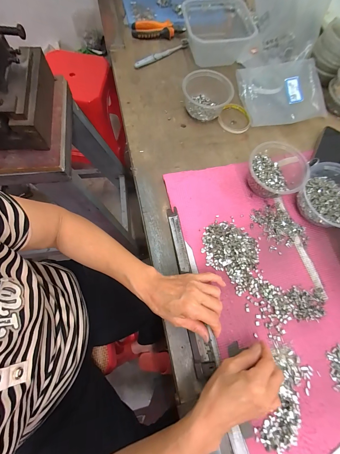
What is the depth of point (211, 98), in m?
0.471
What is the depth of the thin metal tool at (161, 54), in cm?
57.4
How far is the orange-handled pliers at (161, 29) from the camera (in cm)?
59.1
